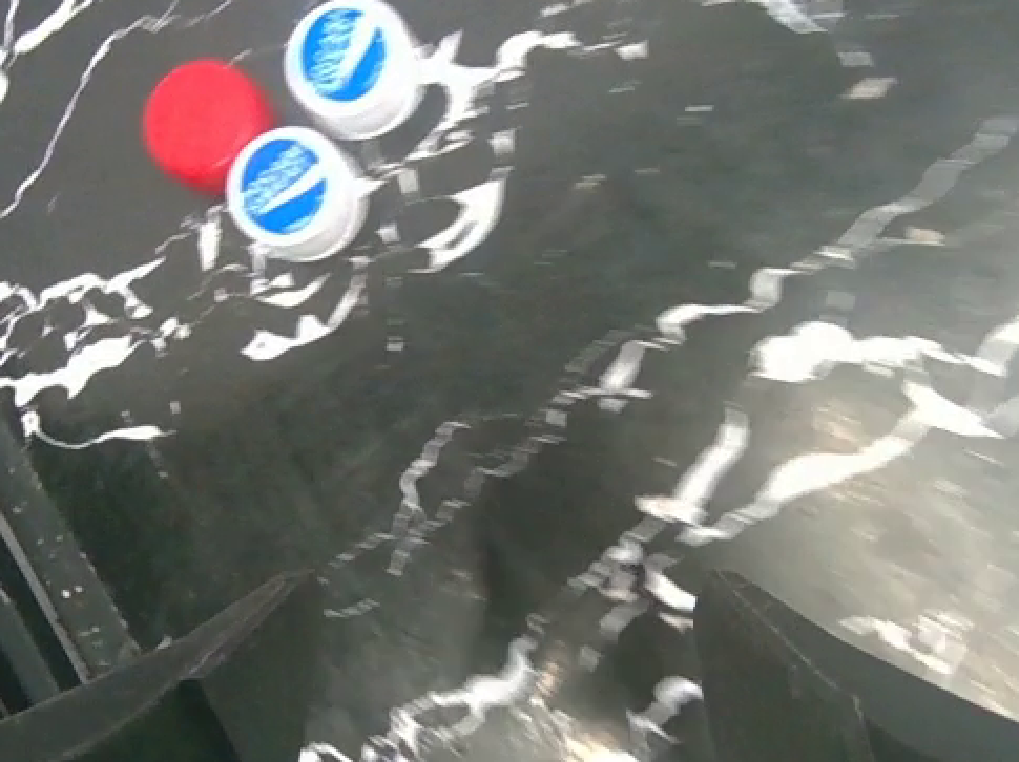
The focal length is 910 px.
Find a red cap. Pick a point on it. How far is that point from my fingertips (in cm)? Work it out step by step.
Where the fingertips would meet: pixel (506, 590), depth ~ 14.9 cm
Red cap: pixel (204, 120), depth ~ 23.0 cm
Forward = object depth - fingertip depth = 23.0 - 14.9 = 8.1 cm
Right of the fingertips ~ -7.8 cm
Down from the fingertips ~ -10.9 cm
Total distance = sqrt(forward**2 + right**2 + down**2) = sqrt(8.1**2 + (-7.8)**2 + (-10.9)**2) = 15.7 cm
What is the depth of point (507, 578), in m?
0.225
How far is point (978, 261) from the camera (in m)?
0.207
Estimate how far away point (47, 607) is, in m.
0.251
